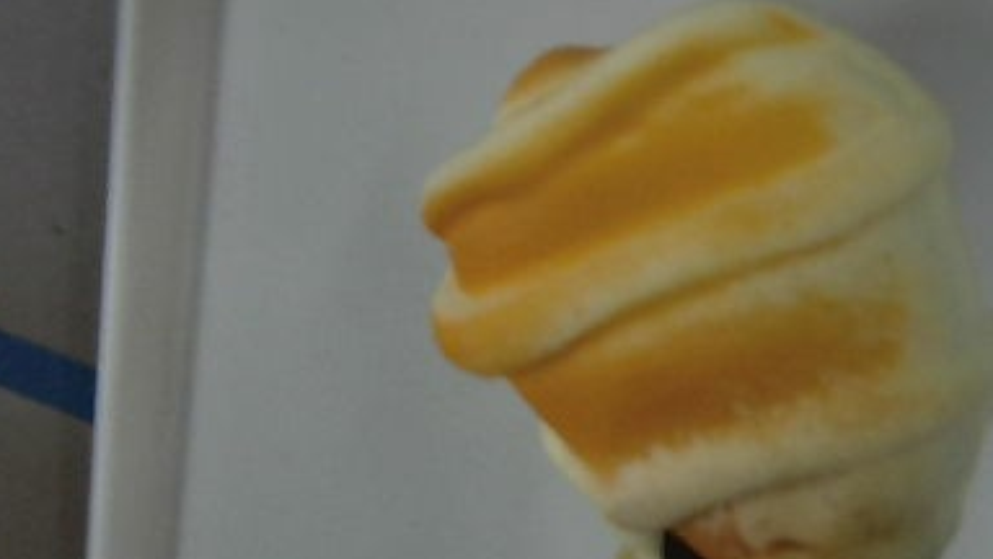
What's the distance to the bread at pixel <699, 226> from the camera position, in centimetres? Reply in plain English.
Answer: The camera sees the bread at pixel <699, 226> at a depth of 11.9 cm.
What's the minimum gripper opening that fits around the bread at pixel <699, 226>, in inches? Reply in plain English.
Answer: The true width of the bread at pixel <699, 226> is 2.6 in.
